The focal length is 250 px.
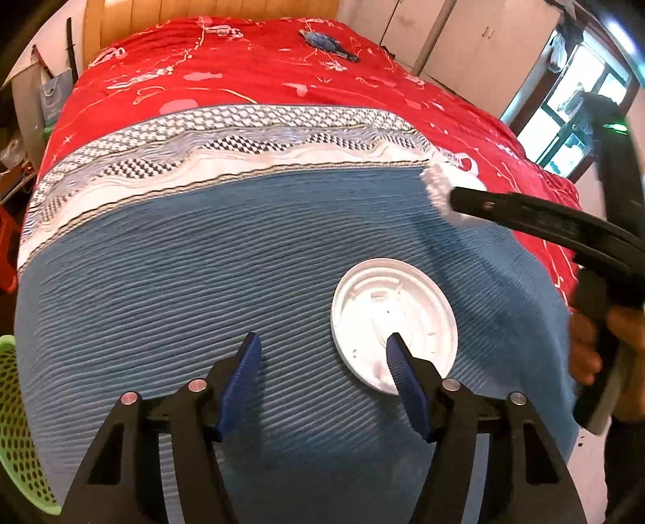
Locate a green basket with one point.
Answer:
[14,419]

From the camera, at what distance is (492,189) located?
0.38m

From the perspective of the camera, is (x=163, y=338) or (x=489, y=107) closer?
(x=163, y=338)

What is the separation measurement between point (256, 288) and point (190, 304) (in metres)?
0.04

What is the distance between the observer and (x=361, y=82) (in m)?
0.52

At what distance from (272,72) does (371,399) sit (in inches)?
23.39

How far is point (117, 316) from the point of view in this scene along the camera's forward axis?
0.12 m

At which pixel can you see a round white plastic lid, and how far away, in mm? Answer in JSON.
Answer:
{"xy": [392, 317], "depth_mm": 166}

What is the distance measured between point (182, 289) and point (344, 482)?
0.15 meters

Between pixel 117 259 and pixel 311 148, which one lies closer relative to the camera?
pixel 117 259

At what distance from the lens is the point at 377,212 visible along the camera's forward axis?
226 millimetres

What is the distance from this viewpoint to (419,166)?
0.31 meters

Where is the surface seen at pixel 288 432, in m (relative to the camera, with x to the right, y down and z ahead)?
(-0.018, 0.085, 0.113)

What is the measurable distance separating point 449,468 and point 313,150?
295mm

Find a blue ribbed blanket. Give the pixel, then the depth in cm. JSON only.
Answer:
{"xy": [182, 262], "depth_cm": 14.9}

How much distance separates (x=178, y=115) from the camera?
0.24 meters

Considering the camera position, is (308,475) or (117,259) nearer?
(308,475)

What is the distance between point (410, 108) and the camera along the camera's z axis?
0.50 meters

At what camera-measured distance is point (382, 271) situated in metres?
0.17

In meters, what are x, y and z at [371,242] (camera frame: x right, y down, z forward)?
(0.041, -0.026, 0.201)
